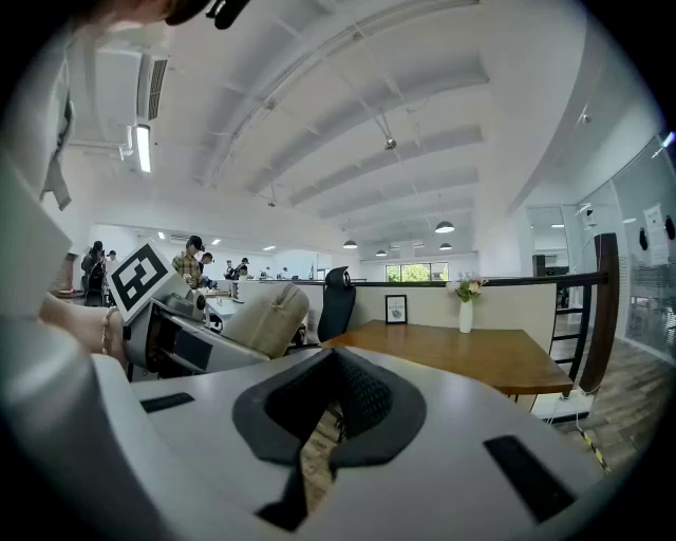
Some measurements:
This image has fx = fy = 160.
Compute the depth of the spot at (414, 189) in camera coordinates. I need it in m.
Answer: 3.90 metres
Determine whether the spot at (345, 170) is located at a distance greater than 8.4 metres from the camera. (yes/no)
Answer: No
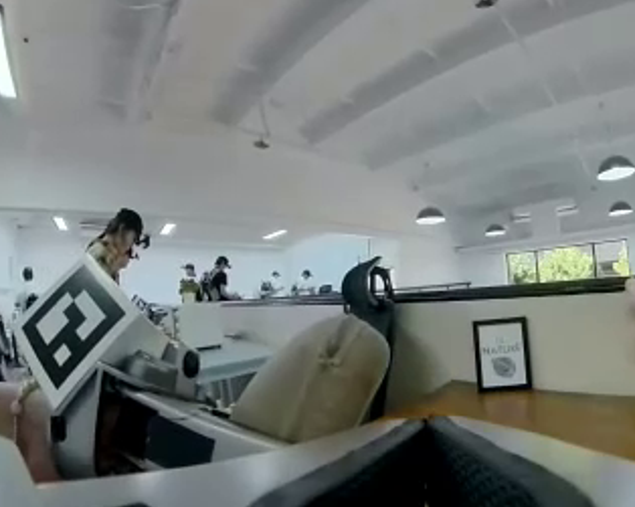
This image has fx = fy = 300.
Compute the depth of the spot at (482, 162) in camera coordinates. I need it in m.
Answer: 4.85 metres
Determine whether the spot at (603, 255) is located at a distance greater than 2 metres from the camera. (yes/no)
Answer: Yes
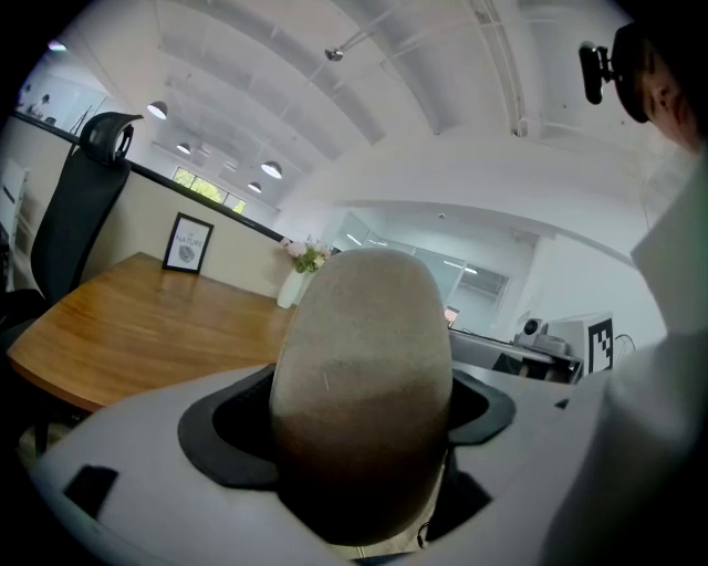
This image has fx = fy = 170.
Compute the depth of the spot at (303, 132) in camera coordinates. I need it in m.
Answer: 3.09 metres
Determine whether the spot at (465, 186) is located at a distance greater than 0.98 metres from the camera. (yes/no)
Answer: Yes
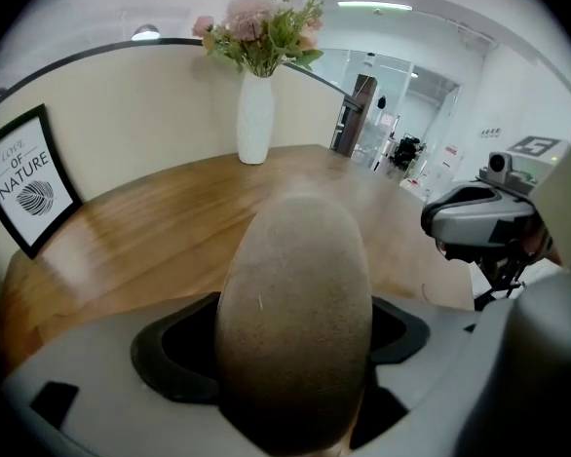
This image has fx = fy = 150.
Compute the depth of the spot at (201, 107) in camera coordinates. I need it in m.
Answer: 0.23 metres
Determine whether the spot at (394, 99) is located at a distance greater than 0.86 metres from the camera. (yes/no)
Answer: Yes
